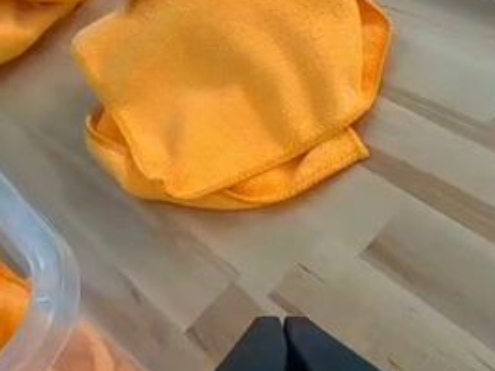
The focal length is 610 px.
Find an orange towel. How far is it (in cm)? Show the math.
Pixel: (233, 60)
Endpoints: (88, 116), (387, 44)
Size in pixels = √((387 - 88)² + (116 - 44)²) = 308 px
Actual size ≈ 19.8 cm
Depth = focal length · actual size / size in pixels = 610 · 19.8 / 308 = 39.2 cm
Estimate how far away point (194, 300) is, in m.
0.335
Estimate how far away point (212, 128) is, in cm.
35.9
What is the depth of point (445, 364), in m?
0.274
